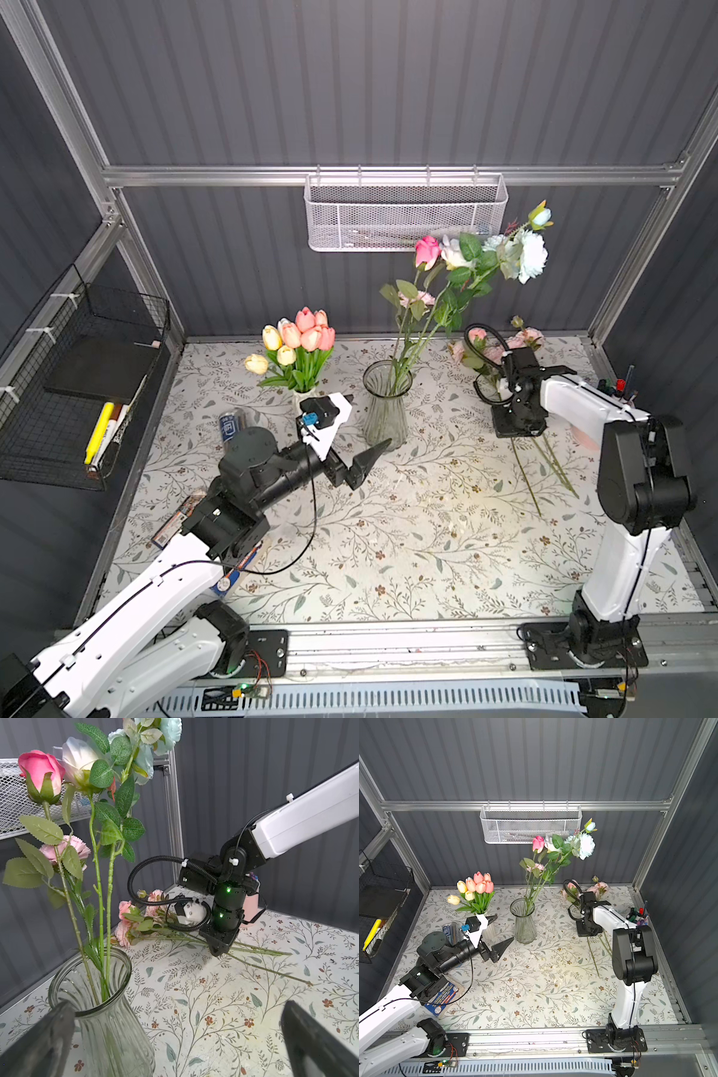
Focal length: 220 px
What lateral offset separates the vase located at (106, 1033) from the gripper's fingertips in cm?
8.4 left
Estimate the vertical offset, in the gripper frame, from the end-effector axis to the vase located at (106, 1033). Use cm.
18.4 down
